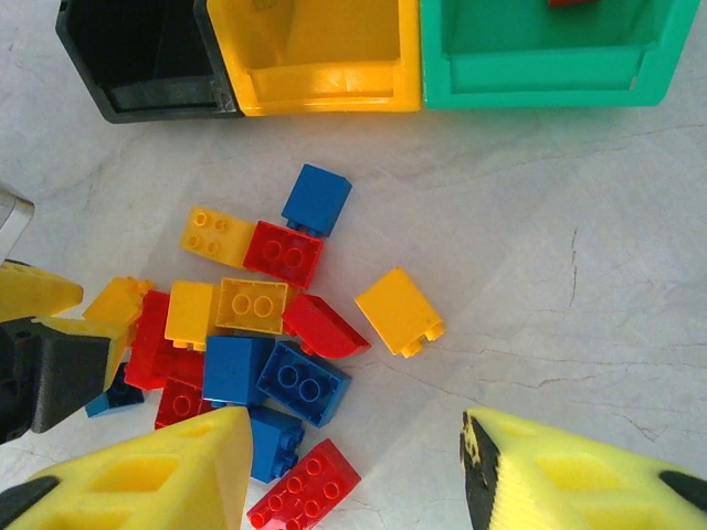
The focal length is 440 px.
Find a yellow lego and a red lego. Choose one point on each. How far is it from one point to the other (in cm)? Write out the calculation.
Yellow lego: pixel (393, 306), depth ≈ 23.8 cm
Red lego: pixel (310, 319), depth ≈ 25.0 cm
Offset in the image plane ≈ 4.7 cm
Depth offset = 25.0 − 23.8 = 1.2 cm
Straight-line distance = √(offset in the image plane² + depth offset²) = √(4.7² + 1.2²) = 4.9 cm
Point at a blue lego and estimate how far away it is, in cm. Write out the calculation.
Location: (305, 383)
Edges: (268, 363), (338, 404)
Span in pixels = √((338 − 268)² + (404 − 363)²) = 81 px
Real span ≈ 5.0 cm
Depth = focal length × real span ÷ span in pixels = 440 × 5.0 ÷ 81 = 27.2 cm
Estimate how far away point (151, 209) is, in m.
0.339
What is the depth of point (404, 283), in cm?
23.8
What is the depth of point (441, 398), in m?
0.253
